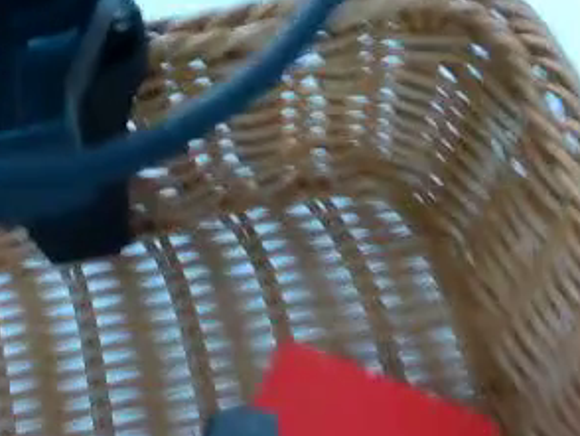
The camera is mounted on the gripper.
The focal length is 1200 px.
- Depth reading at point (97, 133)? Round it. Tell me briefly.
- The camera is 29 cm from point (97, 133).
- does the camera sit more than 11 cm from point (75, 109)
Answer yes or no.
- yes
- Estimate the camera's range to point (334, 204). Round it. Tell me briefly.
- It's 41 cm away.
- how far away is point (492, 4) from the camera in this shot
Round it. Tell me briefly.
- 32 cm, roughly.
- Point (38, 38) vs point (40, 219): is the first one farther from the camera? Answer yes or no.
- no
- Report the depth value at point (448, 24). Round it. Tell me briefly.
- It's 33 cm away.
